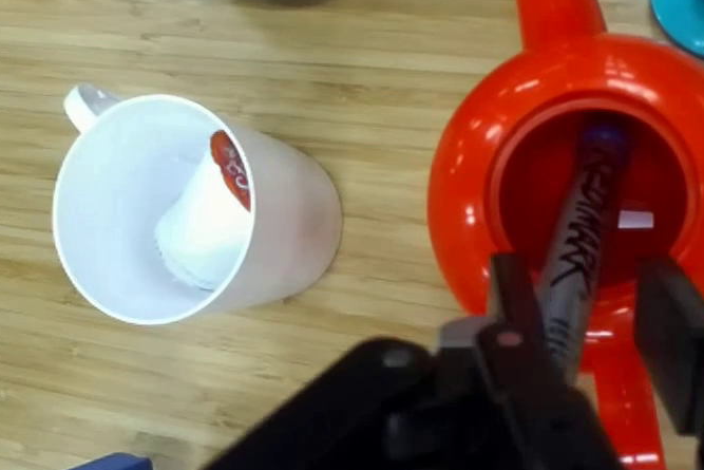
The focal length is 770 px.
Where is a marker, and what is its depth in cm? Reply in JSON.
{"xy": [587, 219], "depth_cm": 20.8}
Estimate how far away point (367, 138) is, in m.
0.315
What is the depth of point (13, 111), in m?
0.358
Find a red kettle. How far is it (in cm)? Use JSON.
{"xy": [582, 71], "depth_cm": 21.4}
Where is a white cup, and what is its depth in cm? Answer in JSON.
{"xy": [132, 163], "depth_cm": 26.7}
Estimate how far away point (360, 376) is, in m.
0.114
